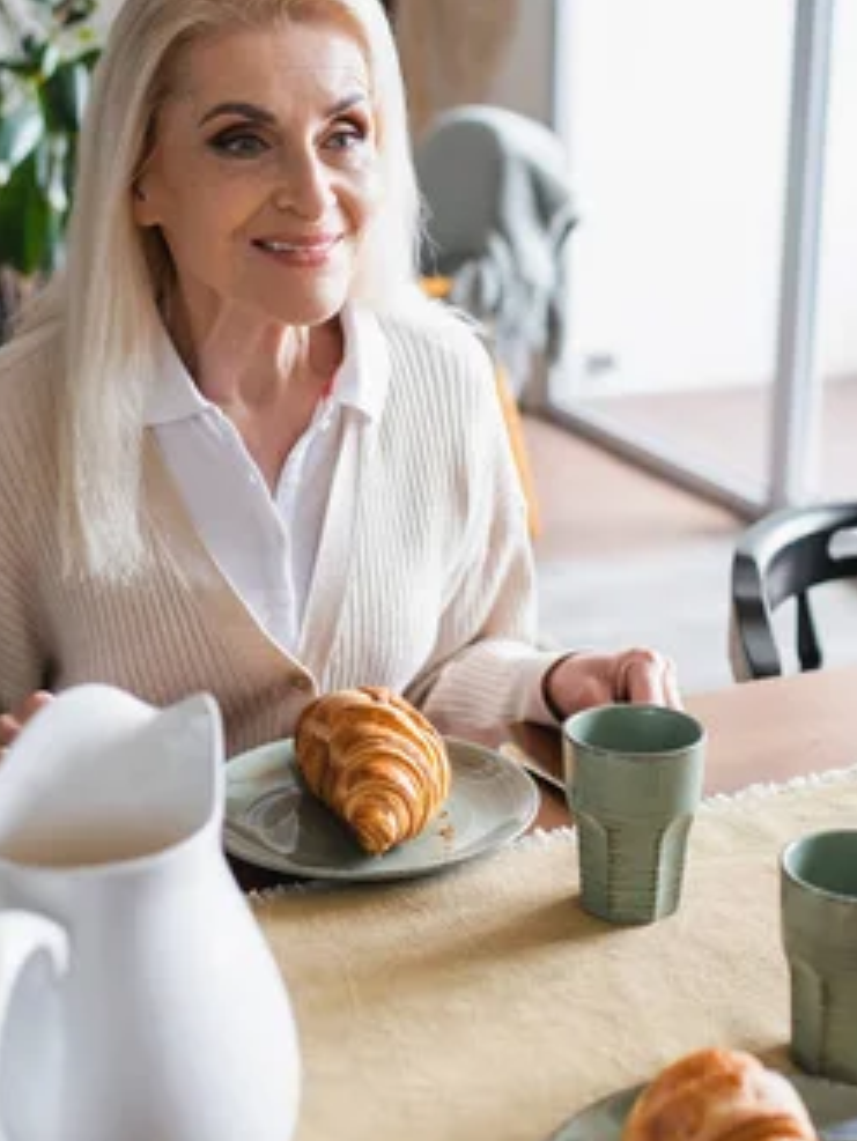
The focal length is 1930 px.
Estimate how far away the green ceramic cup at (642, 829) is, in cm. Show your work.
Edge pixels: (632, 705), (632, 927)
Physical size ≈ 12.2 cm
Size in pixels = 927 - 705 = 222 px
Distance from the camera = focal length * physical size / size in pixels = 1930 * 12.2 / 222 = 106.1 cm
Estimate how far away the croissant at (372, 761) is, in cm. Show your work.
Edge pixels: (310, 702), (426, 828)
Physical size ≈ 10.2 cm
Size in pixels = sqrt((426 - 310)^2 + (828 - 702)^2) = 171 px
Distance from the camera = focal length * physical size / size in pixels = 1930 * 10.2 / 171 = 115.1 cm
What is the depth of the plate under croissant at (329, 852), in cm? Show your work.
Edge pixels: (225, 811), (541, 807)
Physical size ≈ 19.3 cm
Size in pixels = sqrt((541 - 225)^2 + (811 - 807)^2) = 316 px
Distance from the camera = focal length * physical size / size in pixels = 1930 * 19.3 / 316 = 117.9 cm
